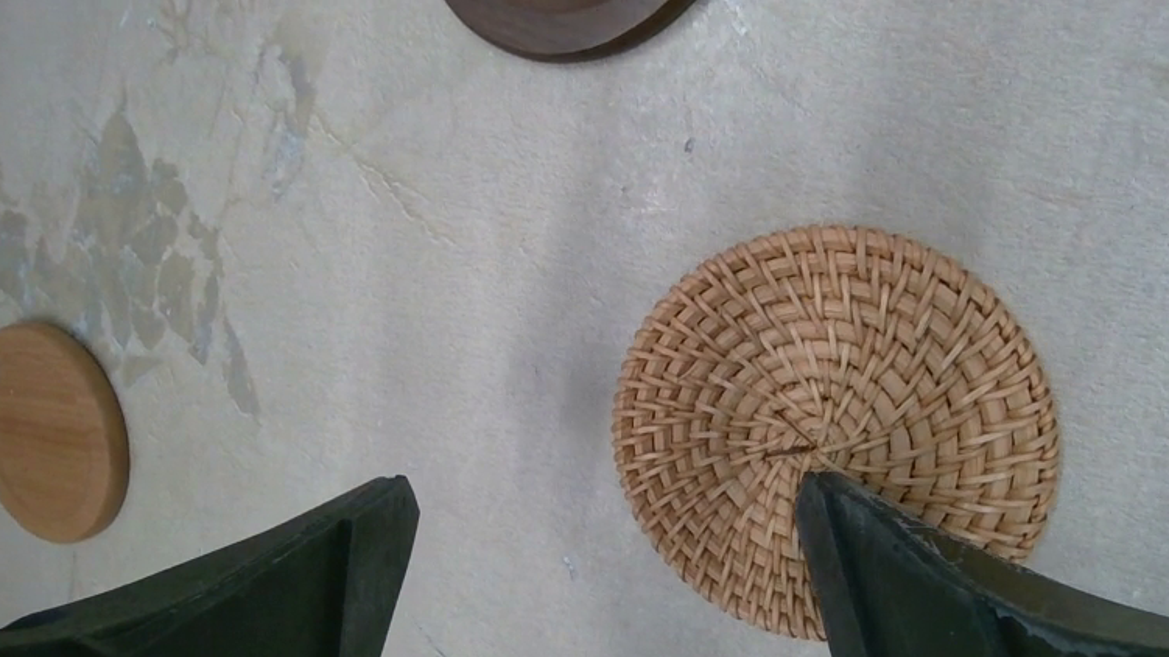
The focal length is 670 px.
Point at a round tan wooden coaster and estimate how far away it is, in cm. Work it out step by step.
Location: (49, 421)
Edge pixels: (16, 326), (82, 537)
Size in pixels = √((82 - 16)² + (537 - 326)²) = 221 px
Physical size ≈ 8.7 cm
Distance from the camera = focal length · physical size / size in pixels = 670 · 8.7 / 221 = 26.4 cm
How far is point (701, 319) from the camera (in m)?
0.162
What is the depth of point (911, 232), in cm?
14.4
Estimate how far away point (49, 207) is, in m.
0.251
